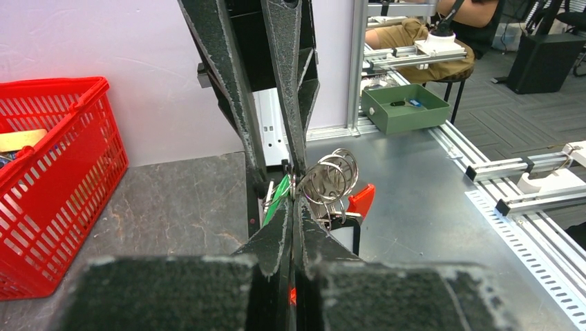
the spot at pixel x=213, y=164 or the metal bench at x=421, y=207 farther away = The spot at pixel x=213, y=164
sensor-to-spot at pixel x=172, y=77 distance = 0.735m
the spot at pixel x=152, y=94/the spot at pixel x=384, y=235 farther from lens = The spot at pixel x=152, y=94
distance from camera to the spot at pixel x=461, y=50 = 1.251m
the metal bench at x=421, y=207–the spot at pixel x=384, y=235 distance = 0.120m
the spot at pixel x=70, y=82 distance from viewpoint = 0.680m
camera range to the spot at pixel x=203, y=40 = 0.138m
